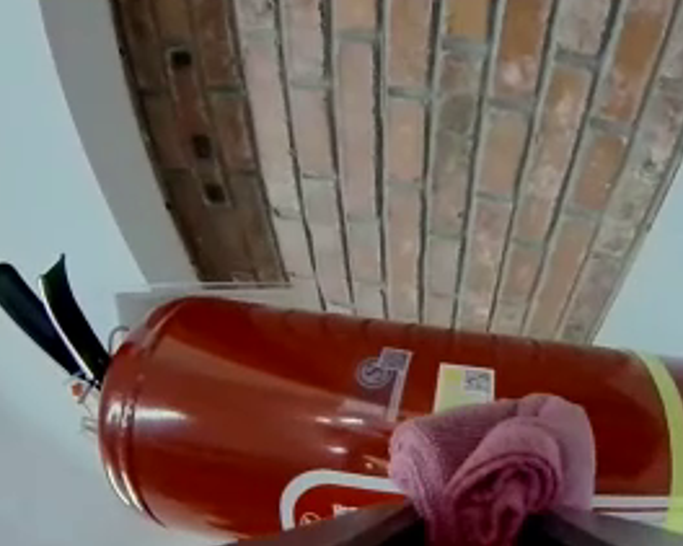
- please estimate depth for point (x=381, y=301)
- Around 668 mm.
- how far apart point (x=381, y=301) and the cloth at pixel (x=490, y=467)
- Around 584 mm.
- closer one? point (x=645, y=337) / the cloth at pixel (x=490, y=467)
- The cloth at pixel (x=490, y=467).
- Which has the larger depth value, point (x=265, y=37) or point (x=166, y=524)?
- Point (x=265, y=37).
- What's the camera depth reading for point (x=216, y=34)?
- Around 460 mm.
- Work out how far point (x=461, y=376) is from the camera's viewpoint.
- Around 145 mm.
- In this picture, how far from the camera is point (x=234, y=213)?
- Around 640 mm.
